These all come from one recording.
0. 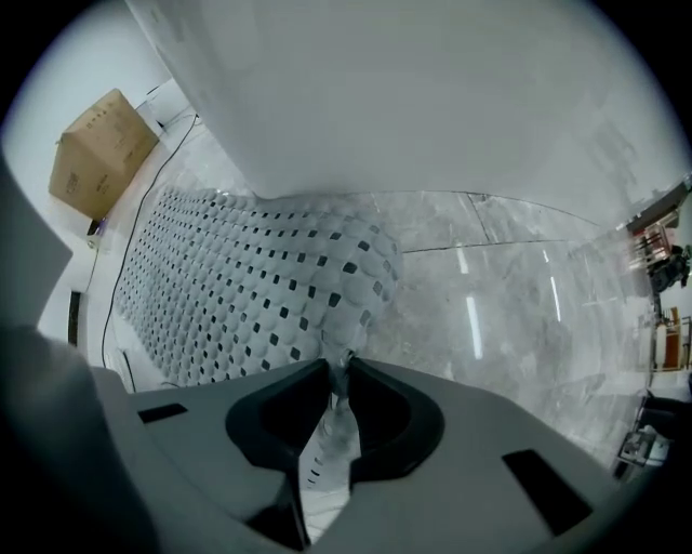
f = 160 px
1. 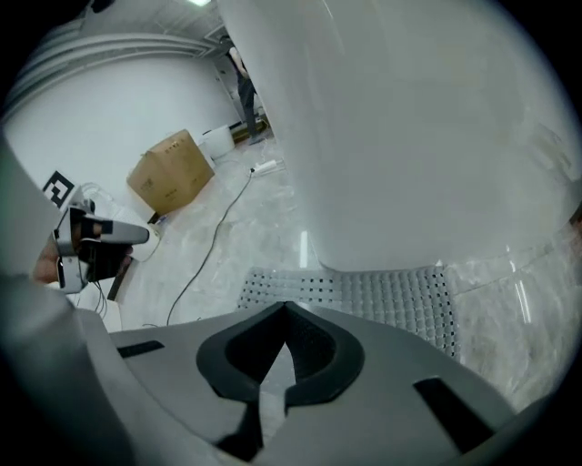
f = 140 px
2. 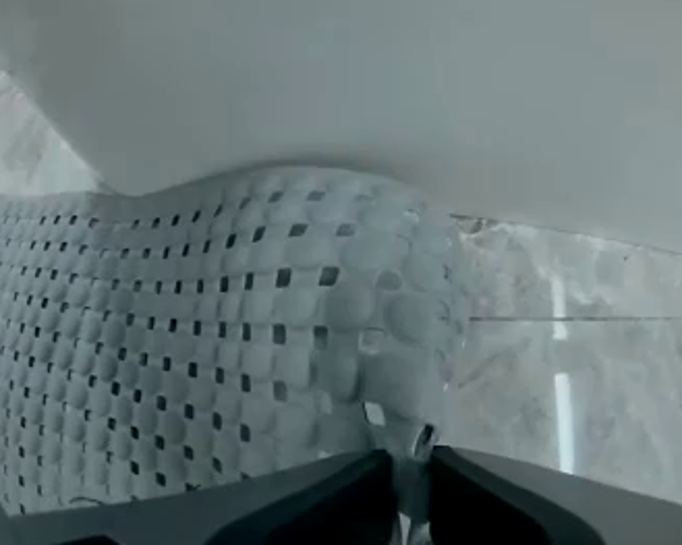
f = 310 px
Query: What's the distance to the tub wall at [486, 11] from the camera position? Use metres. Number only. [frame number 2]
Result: 0.117
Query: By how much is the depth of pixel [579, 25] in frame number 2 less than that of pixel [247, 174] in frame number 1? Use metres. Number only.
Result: 0.992
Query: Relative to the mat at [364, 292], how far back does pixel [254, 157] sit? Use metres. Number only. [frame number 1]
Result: 1.031
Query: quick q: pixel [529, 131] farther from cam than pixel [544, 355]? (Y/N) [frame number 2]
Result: N
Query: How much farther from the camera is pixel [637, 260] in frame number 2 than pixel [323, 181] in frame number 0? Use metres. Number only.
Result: 0.063
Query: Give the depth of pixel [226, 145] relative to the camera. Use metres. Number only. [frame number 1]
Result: 2.127
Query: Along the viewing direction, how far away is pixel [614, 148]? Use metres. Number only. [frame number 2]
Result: 0.169
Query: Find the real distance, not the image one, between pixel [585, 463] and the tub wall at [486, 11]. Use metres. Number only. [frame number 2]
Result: 0.344
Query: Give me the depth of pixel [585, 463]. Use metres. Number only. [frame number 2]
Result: 0.193
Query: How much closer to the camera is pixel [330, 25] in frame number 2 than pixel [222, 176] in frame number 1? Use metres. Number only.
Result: 1.212
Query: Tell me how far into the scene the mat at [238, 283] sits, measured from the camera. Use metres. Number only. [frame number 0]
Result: 0.154
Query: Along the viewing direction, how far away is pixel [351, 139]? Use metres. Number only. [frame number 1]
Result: 0.134
